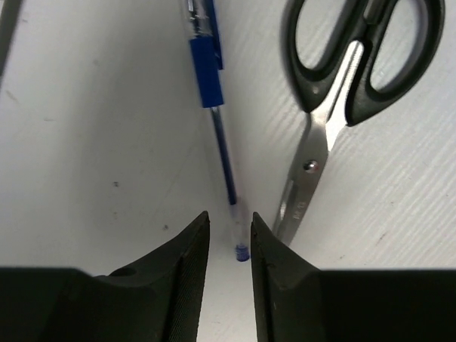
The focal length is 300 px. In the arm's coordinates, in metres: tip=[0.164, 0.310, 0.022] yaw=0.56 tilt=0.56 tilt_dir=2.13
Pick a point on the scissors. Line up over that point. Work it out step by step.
Scissors: at (355, 68)
Where the gripper would land: (230, 210)
Offset right in the image ~ 0.055 m
Offset up in the image ~ 0.072 m
Image right, in the arm's axes = (cos(yaw), sin(yaw)) = (cos(0.56), sin(0.56)) = (0.847, 0.531)
Image up, in the arm's axes = (-sin(yaw), cos(yaw)) = (-0.531, 0.847)
Move = offset right * image right + offset up * image up = 0.055 * (0.847, 0.531) + 0.072 * (-0.531, 0.847) = (0.008, 0.090) m
Goal = tip + move = (0.164, 0.310) + (0.008, 0.090) = (0.172, 0.400) m
Length of the move = sqrt(0.008**2 + 0.090**2) = 0.090 m
Already lined up (within 0.02 m)? 0.090 >= 0.02, so no
